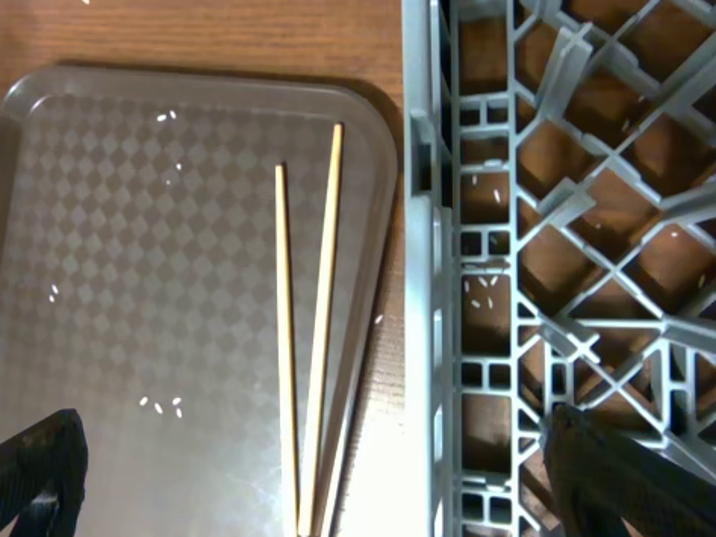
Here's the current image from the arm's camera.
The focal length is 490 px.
how far forward along the gripper's axis is the wooden chopstick at column 329, row 239 relative to the finger tips
Roughly is fine.
Answer: That'd be 8 inches.
